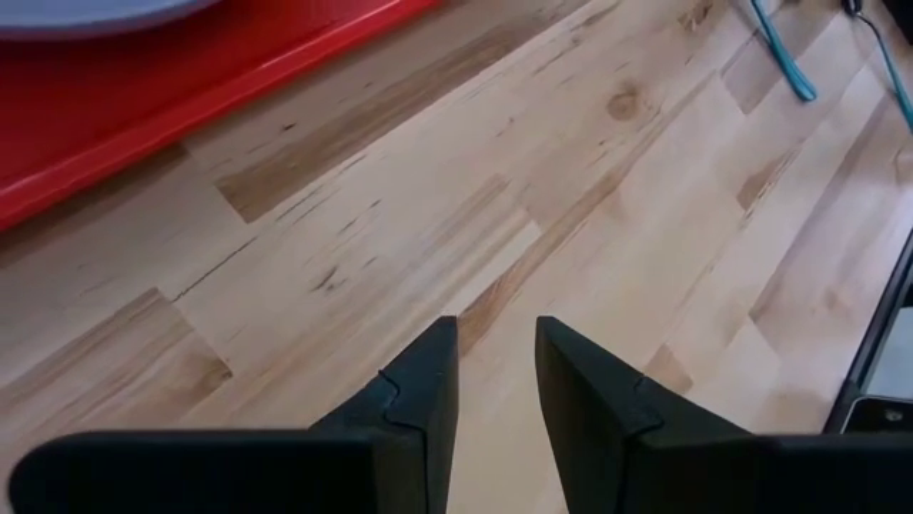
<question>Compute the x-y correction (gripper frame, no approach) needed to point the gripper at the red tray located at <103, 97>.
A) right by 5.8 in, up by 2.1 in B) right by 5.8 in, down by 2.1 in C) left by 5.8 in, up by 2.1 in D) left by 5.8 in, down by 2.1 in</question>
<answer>C</answer>
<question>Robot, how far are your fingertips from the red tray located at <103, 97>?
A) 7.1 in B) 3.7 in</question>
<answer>A</answer>
